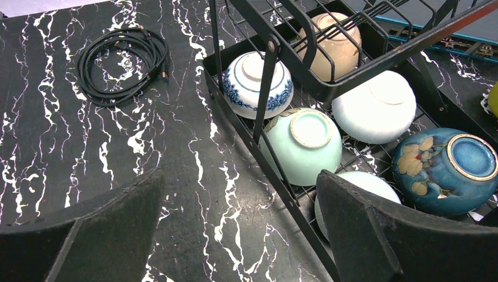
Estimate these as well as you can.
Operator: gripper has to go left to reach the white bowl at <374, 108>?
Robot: No
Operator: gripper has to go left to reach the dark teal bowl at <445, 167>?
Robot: No
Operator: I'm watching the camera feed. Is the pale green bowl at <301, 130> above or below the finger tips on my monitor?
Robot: Above
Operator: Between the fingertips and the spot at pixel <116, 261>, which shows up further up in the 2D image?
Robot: The fingertips
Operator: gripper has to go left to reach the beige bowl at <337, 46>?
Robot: No
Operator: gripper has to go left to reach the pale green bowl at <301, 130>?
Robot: No
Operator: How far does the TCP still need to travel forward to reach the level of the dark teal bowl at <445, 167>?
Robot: About 9.0 centimeters
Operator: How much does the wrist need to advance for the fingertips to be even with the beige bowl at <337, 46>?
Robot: About 27.4 centimeters
